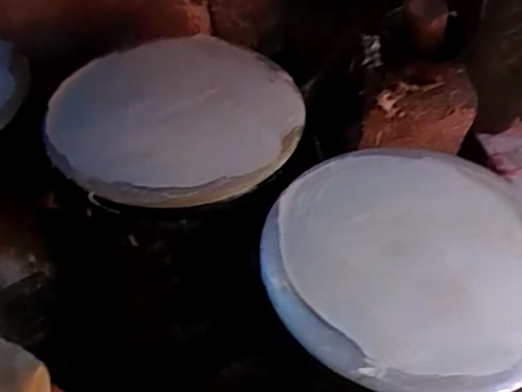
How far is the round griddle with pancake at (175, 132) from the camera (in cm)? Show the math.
Opposite edges: (44, 135), (306, 111)
Actual size ≈ 38.7 cm
Size in pixels = √((306 − 44)² + (135 − 111)²) = 263 px
Focal length ≈ 570 px
Distance = focal length × actual size / size in pixels = 570 × 38.7 / 263 = 83.9 cm
